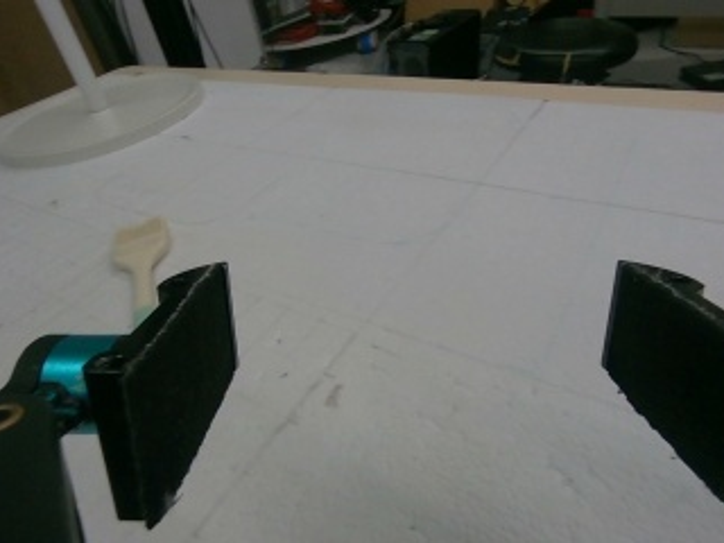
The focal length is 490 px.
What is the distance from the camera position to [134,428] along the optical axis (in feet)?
0.22

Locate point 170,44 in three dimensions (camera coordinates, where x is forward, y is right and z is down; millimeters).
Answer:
(1350, -525, -625)

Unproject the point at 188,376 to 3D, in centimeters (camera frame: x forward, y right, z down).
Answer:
(8.1, -2.8, 1.7)

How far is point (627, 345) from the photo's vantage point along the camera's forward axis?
93 mm

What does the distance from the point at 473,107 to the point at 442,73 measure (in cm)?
137.4

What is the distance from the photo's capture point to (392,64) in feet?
5.43

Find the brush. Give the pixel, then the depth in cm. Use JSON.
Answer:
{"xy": [139, 259], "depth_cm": 28.5}

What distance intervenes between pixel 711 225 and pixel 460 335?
13.5 cm

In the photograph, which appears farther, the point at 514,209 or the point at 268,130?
the point at 268,130

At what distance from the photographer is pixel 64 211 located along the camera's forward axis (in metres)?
0.36

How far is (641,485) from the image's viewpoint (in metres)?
0.14

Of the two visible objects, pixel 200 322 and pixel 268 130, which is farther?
pixel 268 130

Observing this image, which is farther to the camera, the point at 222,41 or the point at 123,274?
the point at 222,41

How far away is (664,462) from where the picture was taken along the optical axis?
14.7cm

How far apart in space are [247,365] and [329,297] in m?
0.05

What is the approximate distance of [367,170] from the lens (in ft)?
1.08

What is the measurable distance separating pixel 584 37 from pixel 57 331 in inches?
46.34

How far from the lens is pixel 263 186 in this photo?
0.34 metres
